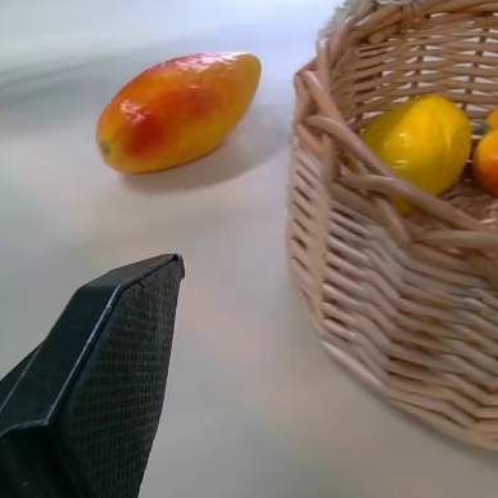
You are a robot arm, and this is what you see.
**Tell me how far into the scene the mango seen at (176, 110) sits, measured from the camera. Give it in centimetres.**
27.8 centimetres.

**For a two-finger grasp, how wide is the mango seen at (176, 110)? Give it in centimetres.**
5.6 centimetres.

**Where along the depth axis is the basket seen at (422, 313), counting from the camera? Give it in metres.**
0.158 metres.

